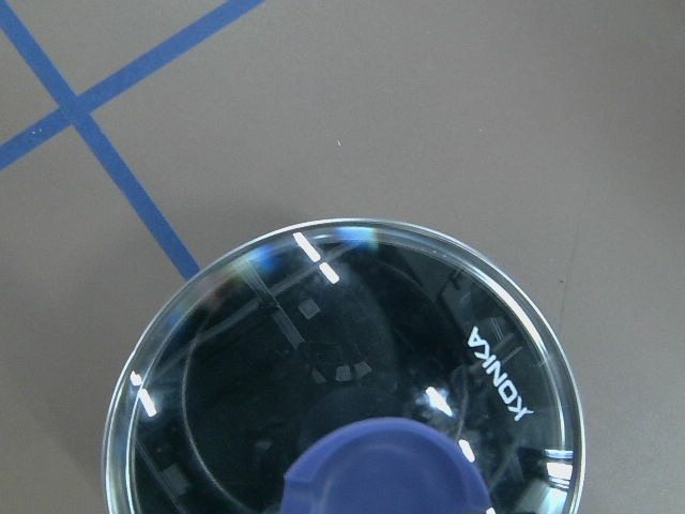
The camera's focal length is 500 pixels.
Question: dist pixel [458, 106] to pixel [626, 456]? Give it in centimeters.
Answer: approx. 22.7 cm

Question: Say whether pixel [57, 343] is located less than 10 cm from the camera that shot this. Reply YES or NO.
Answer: NO

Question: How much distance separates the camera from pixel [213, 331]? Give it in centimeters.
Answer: approx. 22.5 cm

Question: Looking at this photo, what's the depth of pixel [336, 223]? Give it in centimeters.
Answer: approx. 22.1 cm

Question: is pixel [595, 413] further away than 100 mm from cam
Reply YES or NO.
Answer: YES

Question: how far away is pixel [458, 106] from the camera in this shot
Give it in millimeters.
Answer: approx. 274 mm

